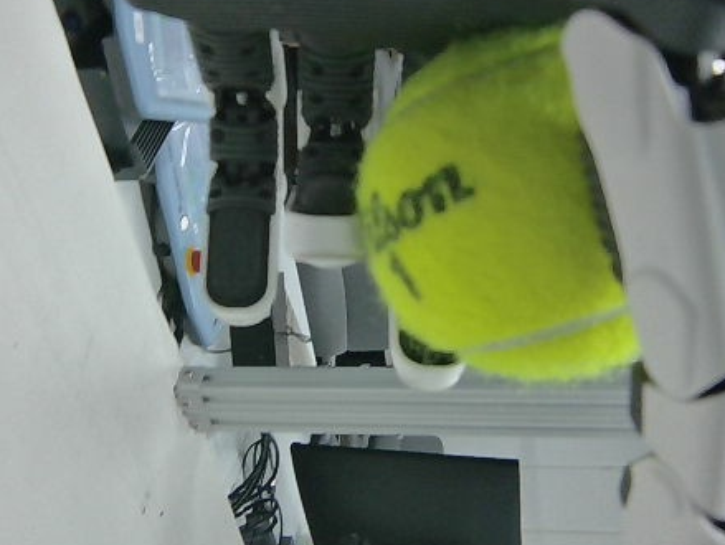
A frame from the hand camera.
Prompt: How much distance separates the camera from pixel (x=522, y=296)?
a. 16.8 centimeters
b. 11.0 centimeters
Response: b

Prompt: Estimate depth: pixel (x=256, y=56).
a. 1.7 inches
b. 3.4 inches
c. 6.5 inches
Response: c

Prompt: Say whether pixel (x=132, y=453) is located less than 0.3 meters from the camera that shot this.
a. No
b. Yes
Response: a

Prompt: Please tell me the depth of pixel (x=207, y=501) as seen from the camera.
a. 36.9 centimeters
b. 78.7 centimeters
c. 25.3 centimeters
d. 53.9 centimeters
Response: b

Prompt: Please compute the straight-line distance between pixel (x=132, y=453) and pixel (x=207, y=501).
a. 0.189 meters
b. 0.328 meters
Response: a

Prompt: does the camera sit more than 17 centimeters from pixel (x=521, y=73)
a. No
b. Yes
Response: a

